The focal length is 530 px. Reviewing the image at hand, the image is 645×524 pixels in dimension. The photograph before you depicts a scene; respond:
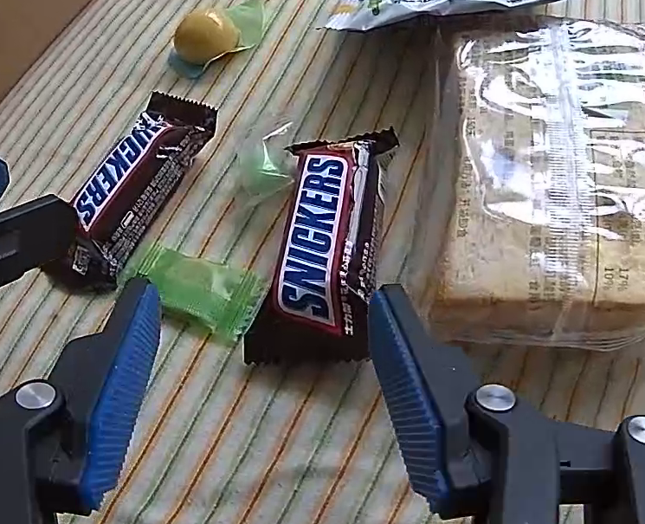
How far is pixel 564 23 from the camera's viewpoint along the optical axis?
0.157 meters

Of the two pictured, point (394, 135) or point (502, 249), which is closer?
point (502, 249)

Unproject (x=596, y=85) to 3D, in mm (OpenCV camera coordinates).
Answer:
(85, -49, 140)

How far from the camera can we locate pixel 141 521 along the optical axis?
0.139 metres

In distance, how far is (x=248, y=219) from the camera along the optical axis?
0.184 m

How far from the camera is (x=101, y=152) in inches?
8.15

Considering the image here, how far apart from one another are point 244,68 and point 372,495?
17.3 centimetres

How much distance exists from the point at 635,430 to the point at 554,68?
0.116m

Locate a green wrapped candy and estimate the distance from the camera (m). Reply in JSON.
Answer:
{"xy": [200, 287], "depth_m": 0.170}

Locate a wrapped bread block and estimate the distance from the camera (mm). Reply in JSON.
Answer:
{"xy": [575, 183], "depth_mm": 129}

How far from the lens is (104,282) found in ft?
0.572

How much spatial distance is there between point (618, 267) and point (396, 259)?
0.072 m

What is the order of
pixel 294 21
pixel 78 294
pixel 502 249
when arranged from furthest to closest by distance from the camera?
pixel 294 21, pixel 78 294, pixel 502 249

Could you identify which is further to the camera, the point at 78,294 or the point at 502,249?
the point at 78,294

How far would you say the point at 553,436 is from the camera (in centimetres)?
7.5

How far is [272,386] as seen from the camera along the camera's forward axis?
155 millimetres

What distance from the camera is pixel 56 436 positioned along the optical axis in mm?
74

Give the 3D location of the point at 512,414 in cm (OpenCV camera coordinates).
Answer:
(3.1, 2.5, 8.0)
